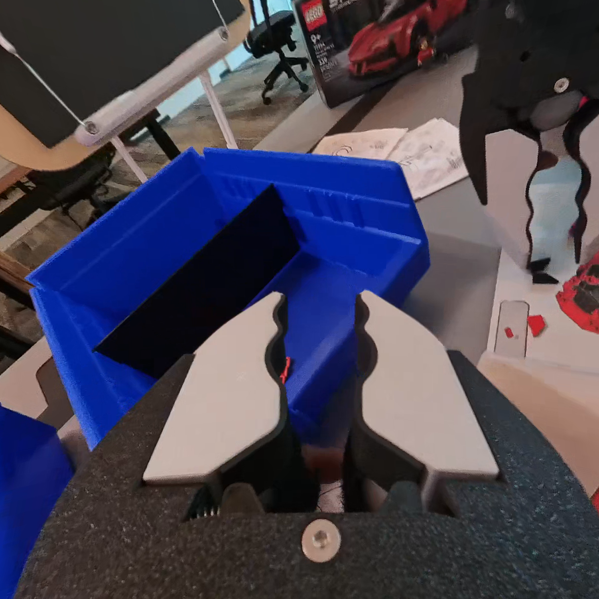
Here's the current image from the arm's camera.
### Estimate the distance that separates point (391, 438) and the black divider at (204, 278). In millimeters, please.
The black divider at (204, 278) lies at a distance from point (391, 438) of about 242 mm.

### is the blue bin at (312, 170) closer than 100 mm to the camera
no

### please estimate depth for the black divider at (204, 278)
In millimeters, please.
The black divider at (204, 278) sits 283 mm from the camera.

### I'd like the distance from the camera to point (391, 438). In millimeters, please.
Relative to the camera, point (391, 438) sits at a depth of 66 mm.

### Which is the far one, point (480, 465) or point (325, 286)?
As for point (480, 465) and point (325, 286), the farther away is point (325, 286).

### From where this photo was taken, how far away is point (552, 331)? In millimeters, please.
The camera sees point (552, 331) at a depth of 186 mm.

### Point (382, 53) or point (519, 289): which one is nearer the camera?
Between point (382, 53) and point (519, 289), the one more in the foreground is point (519, 289).

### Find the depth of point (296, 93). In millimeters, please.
The camera is separated from point (296, 93) by 2963 mm.

